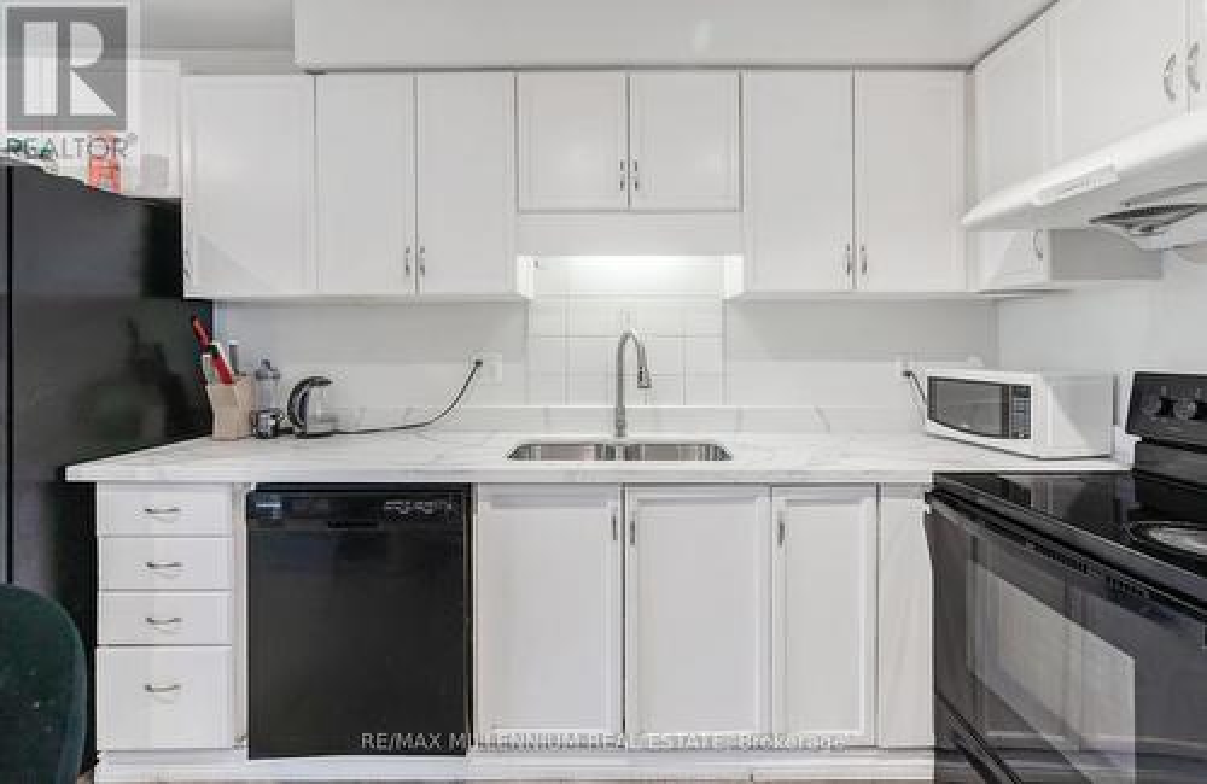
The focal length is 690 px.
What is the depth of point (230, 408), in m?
2.379
